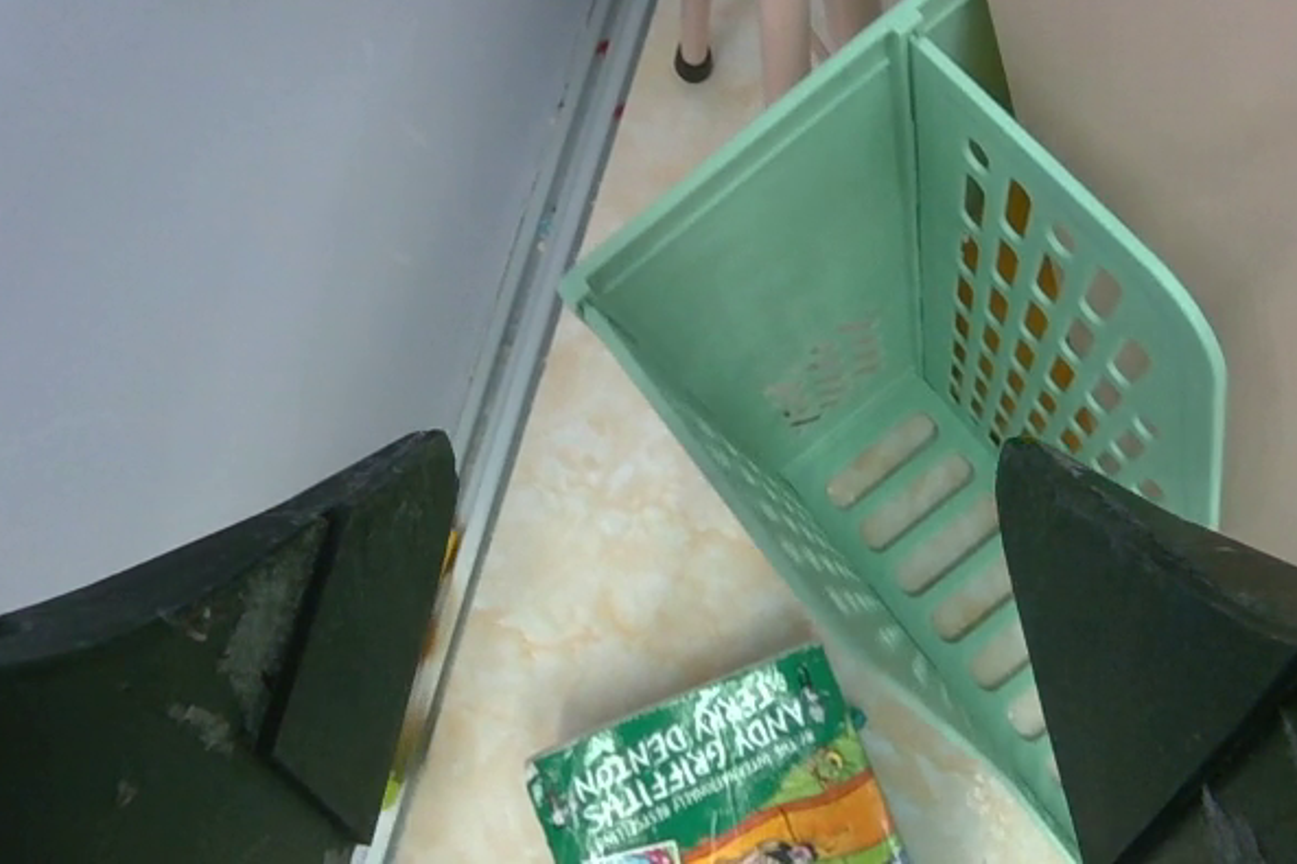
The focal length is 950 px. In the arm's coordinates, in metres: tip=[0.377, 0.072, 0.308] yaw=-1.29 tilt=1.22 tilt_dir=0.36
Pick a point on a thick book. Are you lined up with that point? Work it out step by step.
Thick book: at (725, 781)
Where the gripper would land if lowered straight down: (853, 596)
Gap right in the picture: about -0.051 m
Gap up in the picture: about -0.073 m
Picture right, in the arm's axes = (cos(yaw), sin(yaw)) = (cos(-1.29), sin(-1.29)) = (0.277, -0.961)
Picture up, in the arm's axes = (-sin(yaw), cos(yaw)) = (0.961, 0.277)
Move = gap right * picture right + gap up * picture up = -0.051 * (0.277, -0.961) + (-0.073) * (0.961, 0.277) = (-0.084, 0.029) m
Target = tip + move = (0.377, 0.072) + (-0.084, 0.029) = (0.293, 0.101) m
Length of the move = sqrt((-0.084)^2 + 0.029^2) = 0.089 m
Lined up (within 0.02 m)? 0.089 >= 0.02, so no
